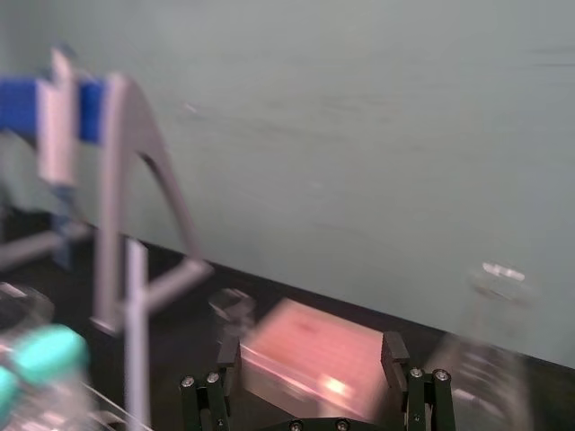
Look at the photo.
(1) I need the depth offset of the spot at 172,46 relative to the spot at 196,356, please. (in cm) Number only.
Solution: 38.9
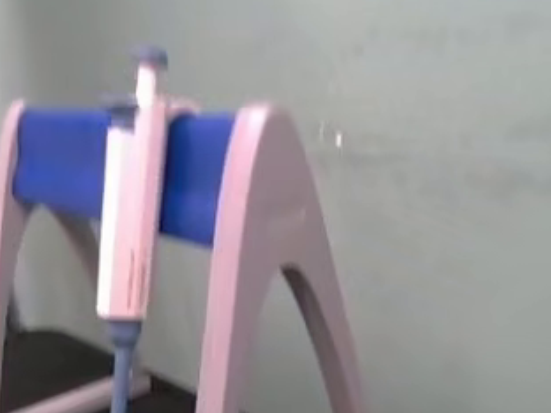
(2) I need the depth offset of the spot at 241,0 relative to the spot at 299,221, please. (in cm) Number only.
Solution: 50.6
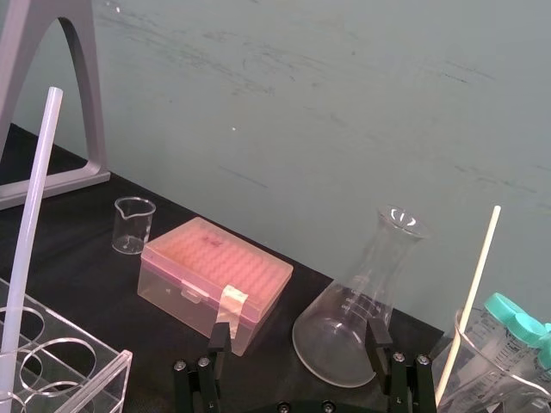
(3) I need the depth offset of the spot at 163,55 relative to the spot at 168,377, please. (in cm) Number only.
Solution: 44.2
